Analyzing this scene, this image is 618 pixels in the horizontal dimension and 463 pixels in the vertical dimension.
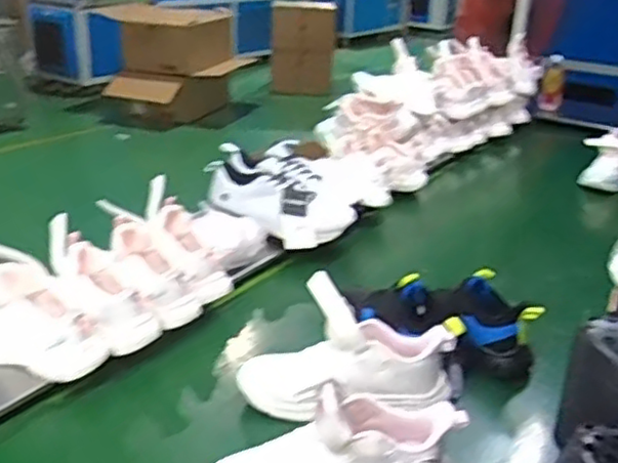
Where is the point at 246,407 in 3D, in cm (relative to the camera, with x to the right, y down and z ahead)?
(-8.0, 22.4, 87.6)

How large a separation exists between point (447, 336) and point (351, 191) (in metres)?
0.613

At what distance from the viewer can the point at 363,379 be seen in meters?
0.863

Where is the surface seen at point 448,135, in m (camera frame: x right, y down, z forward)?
(0.410, -0.282, 2.017)

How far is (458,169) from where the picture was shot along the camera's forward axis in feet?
7.057

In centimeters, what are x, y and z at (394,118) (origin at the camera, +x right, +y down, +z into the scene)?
(20.8, -27.7, 167.8)

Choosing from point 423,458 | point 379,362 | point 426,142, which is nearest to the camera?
point 423,458

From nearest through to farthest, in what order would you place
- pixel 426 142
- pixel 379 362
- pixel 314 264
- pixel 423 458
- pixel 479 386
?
pixel 423 458
pixel 379 362
pixel 479 386
pixel 314 264
pixel 426 142

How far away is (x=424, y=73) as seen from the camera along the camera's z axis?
2139 millimetres

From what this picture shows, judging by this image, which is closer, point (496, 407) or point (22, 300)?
point (22, 300)

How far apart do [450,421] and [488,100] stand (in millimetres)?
1636

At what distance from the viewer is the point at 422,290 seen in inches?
40.39

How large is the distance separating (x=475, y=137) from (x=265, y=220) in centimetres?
105.0

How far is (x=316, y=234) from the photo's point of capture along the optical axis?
4.319 ft

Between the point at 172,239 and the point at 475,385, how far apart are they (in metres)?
0.516

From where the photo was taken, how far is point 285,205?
1.321 m

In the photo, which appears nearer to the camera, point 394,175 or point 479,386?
point 479,386

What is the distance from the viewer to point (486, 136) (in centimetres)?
219.8

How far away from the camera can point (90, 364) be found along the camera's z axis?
2.908 ft

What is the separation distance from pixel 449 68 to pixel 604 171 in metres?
0.560

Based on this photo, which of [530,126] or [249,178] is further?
[530,126]

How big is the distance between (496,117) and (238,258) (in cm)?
138.5

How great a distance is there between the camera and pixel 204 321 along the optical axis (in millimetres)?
1191
